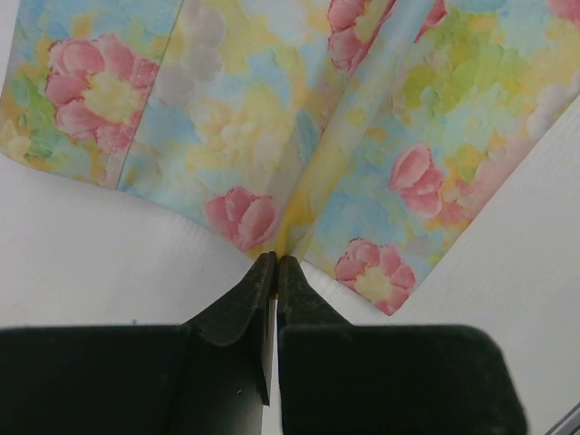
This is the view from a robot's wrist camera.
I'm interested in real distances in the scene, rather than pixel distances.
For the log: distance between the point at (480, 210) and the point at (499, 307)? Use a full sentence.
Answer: The point at (480, 210) and the point at (499, 307) sit about 2.5 in from each other.
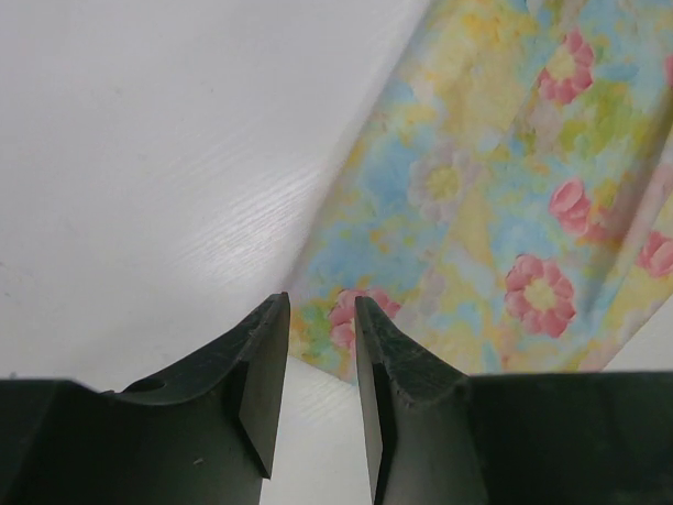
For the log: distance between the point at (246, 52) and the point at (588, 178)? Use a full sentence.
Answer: The point at (246, 52) and the point at (588, 178) sit about 9.0 in from each other.
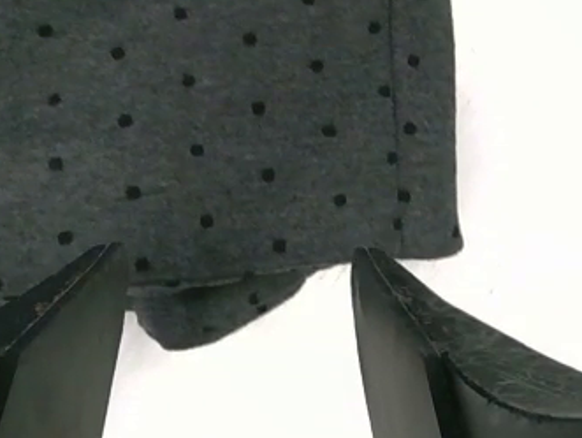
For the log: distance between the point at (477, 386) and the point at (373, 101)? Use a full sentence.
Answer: The point at (477, 386) and the point at (373, 101) sit about 5.8 in from each other.
